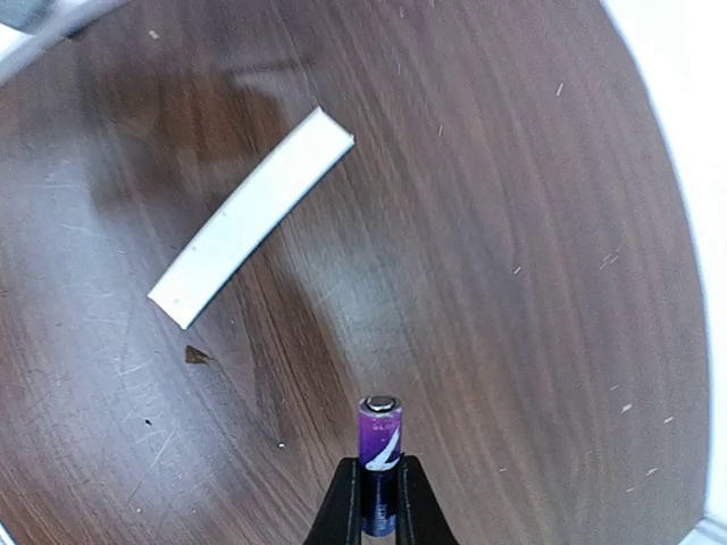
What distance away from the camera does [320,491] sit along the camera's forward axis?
222 millimetres

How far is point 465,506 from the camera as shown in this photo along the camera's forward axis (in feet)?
0.80

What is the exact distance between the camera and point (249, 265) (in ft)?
0.70

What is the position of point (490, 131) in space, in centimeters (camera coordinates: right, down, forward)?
(8.4, -9.6, 24.7)

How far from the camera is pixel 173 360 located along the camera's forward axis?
204mm

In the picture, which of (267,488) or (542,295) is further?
(542,295)

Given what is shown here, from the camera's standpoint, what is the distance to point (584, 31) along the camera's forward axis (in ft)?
0.89

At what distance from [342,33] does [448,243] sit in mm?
157

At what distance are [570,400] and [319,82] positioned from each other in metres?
0.29

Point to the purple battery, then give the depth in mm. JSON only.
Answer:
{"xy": [377, 432], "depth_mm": 82}

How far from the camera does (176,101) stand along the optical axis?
203 mm

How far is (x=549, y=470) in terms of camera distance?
0.26 meters

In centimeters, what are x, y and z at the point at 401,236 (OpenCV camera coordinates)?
(2.0, -2.0, 23.3)

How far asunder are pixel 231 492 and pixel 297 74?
0.27 meters

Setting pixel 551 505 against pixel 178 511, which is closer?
pixel 178 511

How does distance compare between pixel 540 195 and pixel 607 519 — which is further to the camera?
pixel 607 519

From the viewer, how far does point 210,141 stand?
0.21m

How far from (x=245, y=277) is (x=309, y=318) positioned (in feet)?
0.14
